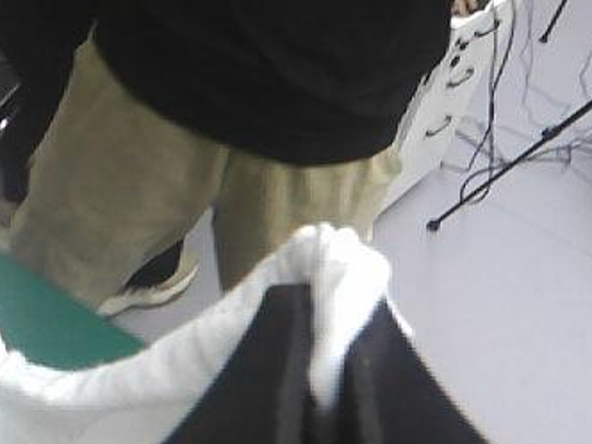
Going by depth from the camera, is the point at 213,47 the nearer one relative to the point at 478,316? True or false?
true
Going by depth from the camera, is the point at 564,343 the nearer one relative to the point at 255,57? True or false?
false
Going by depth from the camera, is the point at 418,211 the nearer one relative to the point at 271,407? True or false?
false
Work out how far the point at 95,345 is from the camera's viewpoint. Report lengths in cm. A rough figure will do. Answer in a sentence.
It's roughly 73 cm from the lens.
